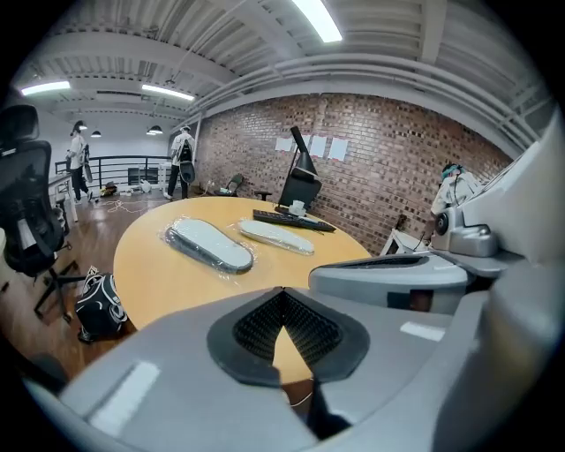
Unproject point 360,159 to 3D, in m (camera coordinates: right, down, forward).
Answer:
(1.011, -0.826, 1.453)

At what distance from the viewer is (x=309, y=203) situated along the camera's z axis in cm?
153.1

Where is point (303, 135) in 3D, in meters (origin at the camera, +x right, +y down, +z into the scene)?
(0.339, -1.354, 1.803)

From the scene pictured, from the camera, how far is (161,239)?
1.006ft

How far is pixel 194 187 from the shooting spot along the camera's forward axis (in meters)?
3.760

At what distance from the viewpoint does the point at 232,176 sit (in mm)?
2838

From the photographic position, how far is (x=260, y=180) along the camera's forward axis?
7.897 feet

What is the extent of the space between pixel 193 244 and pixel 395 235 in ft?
5.522

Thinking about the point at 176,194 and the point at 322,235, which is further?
the point at 176,194

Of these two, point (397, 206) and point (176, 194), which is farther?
point (176, 194)

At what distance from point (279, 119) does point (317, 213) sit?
174.7 cm

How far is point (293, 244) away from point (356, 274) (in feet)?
1.151

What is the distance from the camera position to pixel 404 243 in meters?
0.941

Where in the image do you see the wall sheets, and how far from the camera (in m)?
(318, 146), 1.719 m

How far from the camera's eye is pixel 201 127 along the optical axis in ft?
11.180

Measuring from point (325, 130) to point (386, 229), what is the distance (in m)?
1.580

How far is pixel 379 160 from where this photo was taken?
1.330m

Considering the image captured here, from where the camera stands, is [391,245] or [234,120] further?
[234,120]
